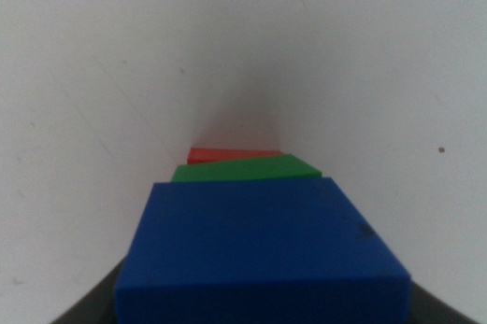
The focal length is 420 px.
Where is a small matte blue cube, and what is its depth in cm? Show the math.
Location: (259, 260)
Edge pixels: (126, 257), (394, 257)
Apparent size = 394 − 126 = 268 px
Physical size ≈ 6.0 cm
Distance = focal length × physical size / apparent size = 420 × 6.0 / 268 = 9.4 cm
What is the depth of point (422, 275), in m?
0.244
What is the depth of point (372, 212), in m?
0.236
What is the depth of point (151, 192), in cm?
12.8
